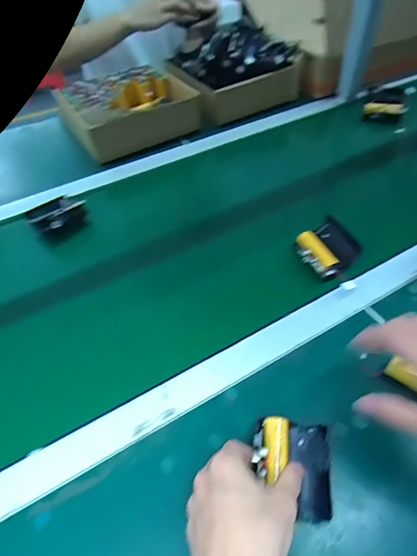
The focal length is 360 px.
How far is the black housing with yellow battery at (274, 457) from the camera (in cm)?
32.7
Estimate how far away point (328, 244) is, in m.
0.479
